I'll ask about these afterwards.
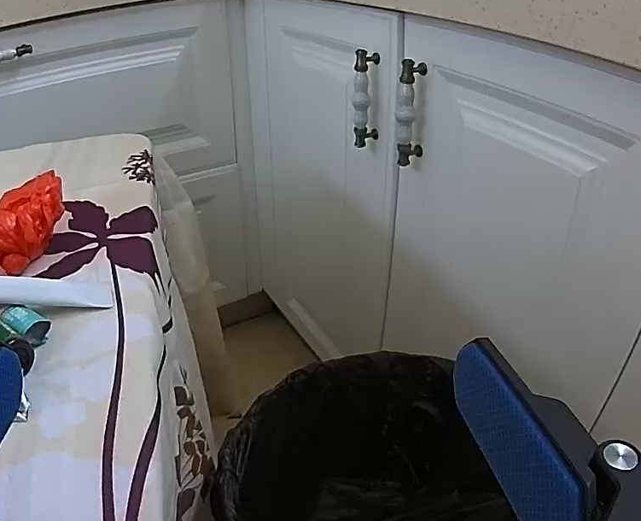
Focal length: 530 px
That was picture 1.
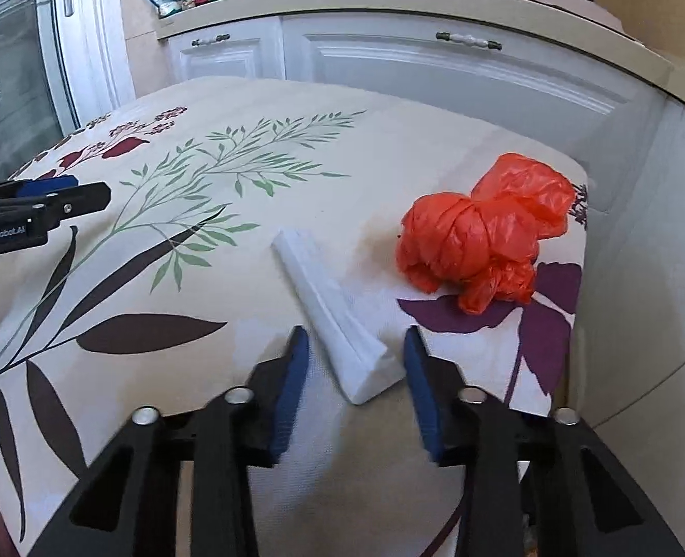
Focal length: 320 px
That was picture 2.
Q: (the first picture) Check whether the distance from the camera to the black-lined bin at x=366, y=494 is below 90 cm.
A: Yes.
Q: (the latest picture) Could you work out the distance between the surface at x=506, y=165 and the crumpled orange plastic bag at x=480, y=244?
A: Approx. 5.2 cm.
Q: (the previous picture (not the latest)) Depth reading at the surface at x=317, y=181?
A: Approx. 80.2 cm.
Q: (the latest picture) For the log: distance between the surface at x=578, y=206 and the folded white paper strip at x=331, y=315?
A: Approx. 20.9 cm.
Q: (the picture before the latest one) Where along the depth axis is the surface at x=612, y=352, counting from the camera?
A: Approx. 42.2 cm.
